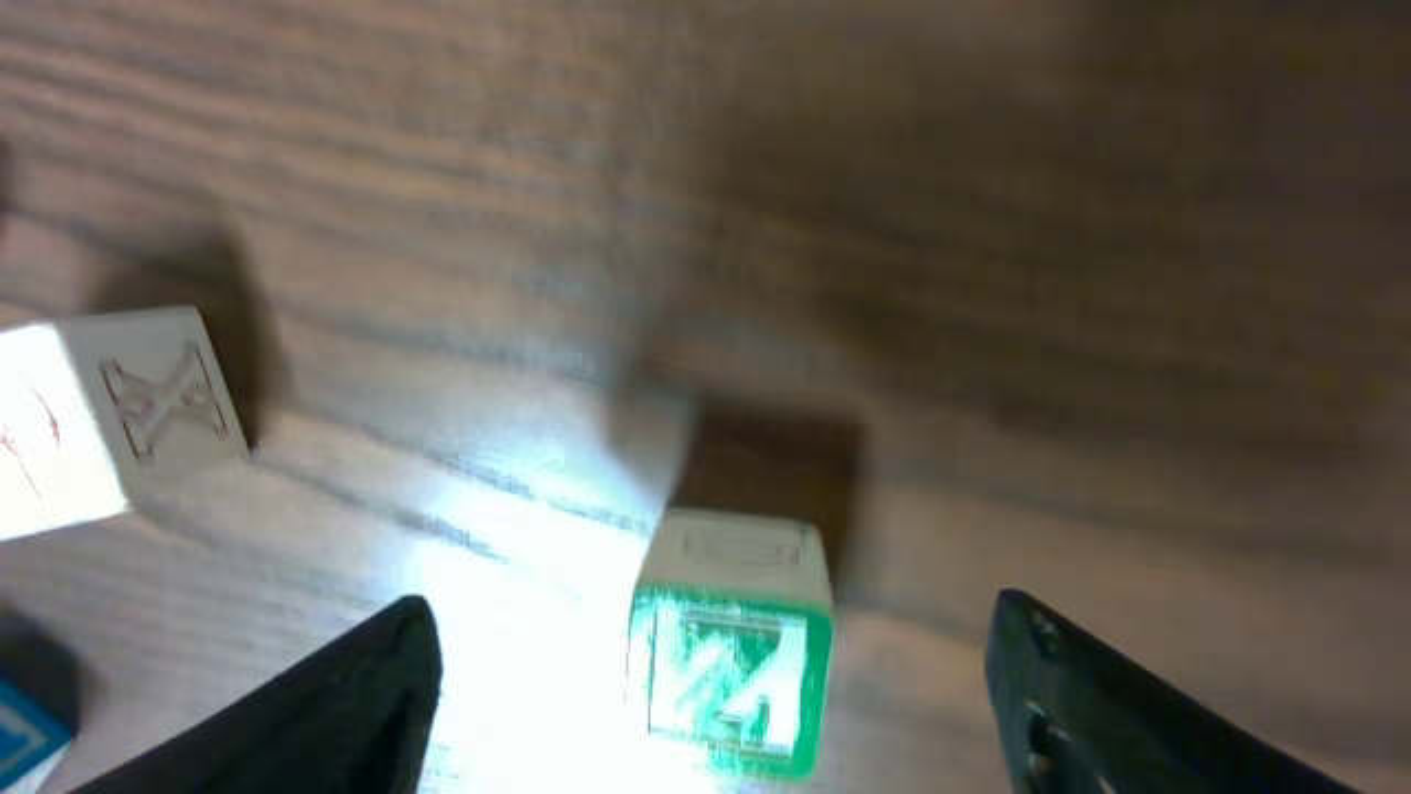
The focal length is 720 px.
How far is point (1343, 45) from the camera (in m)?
0.11
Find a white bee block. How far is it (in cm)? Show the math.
Location: (120, 420)
Opposite edges: (86, 319), (127, 509)
Size in pixels = √((127 - 86)² + (509 - 319)²) = 194 px
Actual size ≈ 3.1 cm
Depth = focal length · actual size / size in pixels = 720 · 3.1 / 194 = 11.5 cm
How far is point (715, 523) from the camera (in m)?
0.13
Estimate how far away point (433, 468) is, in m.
0.14
